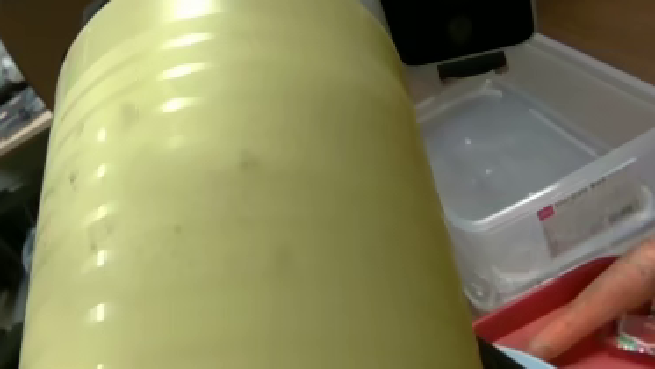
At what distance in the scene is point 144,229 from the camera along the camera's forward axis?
63 mm

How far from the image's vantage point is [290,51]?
0.08 m

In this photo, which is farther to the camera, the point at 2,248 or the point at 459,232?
the point at 2,248

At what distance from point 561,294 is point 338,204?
456 millimetres

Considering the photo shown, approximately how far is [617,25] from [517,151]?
0.762 ft

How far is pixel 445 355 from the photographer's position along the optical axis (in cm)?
7.1

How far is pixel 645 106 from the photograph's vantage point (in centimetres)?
47.1

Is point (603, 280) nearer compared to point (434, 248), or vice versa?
point (434, 248)

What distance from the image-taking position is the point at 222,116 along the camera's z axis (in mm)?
70

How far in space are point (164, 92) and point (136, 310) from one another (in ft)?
0.10

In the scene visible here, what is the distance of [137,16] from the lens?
8.4cm

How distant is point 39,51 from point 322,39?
726mm

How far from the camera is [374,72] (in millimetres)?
90

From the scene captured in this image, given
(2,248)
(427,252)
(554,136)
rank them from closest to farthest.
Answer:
(427,252)
(554,136)
(2,248)

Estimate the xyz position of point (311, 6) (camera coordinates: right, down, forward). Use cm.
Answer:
(-0.3, -2.8, 9.0)

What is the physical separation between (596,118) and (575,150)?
0.05 meters

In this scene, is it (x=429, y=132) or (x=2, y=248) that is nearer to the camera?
(x=429, y=132)

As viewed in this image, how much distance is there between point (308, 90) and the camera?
0.08 meters

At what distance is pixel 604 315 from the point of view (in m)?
0.44

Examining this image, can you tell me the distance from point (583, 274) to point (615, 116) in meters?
0.14

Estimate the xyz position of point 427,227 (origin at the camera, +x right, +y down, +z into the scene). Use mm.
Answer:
(13, 6, 82)

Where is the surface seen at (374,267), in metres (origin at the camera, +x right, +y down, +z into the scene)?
(0.005, 0.010, 0.069)

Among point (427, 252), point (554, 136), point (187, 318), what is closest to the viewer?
point (187, 318)
